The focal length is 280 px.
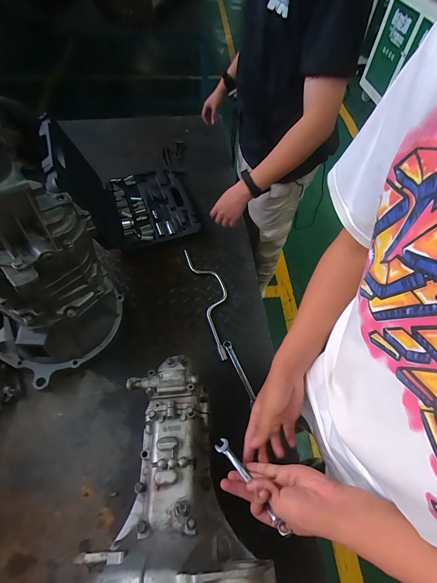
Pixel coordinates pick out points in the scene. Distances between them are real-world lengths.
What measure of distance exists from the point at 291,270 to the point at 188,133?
2.947 feet

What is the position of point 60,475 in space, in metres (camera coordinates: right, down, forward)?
(-0.347, 0.403, 0.618)

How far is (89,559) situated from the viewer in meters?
0.414

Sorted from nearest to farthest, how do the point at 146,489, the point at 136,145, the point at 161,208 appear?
the point at 146,489 → the point at 161,208 → the point at 136,145

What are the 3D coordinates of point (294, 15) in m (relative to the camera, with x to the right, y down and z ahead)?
(0.160, -0.576, 0.587)

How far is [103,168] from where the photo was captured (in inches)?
44.37

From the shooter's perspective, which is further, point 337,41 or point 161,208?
point 161,208

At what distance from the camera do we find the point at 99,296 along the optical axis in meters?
0.619

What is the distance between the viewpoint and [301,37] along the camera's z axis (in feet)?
1.977

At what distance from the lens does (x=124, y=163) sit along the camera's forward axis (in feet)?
3.760

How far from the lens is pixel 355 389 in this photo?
342mm

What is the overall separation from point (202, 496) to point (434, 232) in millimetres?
501

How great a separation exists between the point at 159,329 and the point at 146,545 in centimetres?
47.7

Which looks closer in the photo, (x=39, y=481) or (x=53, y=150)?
(x=39, y=481)

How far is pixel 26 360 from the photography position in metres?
0.662

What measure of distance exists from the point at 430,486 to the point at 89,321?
66.2 cm

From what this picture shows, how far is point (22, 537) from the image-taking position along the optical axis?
0.562 m

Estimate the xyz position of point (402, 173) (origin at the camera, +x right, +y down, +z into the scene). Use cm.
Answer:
(16.8, -10.7, 25.6)

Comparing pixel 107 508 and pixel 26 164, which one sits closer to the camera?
pixel 107 508

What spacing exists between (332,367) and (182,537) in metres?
0.324

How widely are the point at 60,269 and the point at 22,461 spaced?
46.7 centimetres

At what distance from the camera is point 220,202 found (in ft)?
2.664

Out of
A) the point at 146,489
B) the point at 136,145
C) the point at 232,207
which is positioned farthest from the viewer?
the point at 136,145
